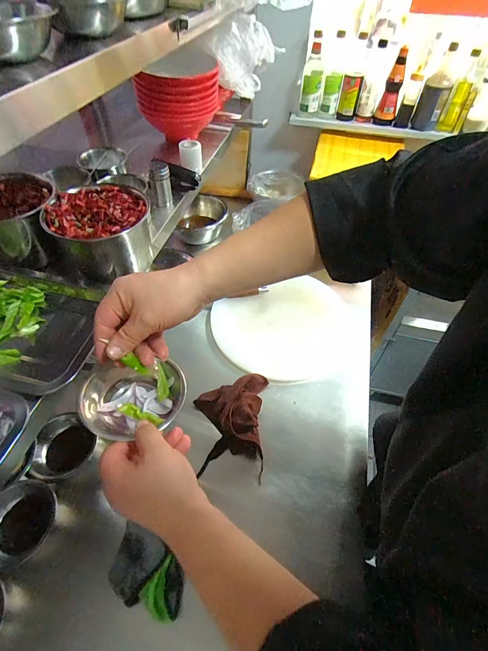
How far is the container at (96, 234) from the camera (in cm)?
54.1
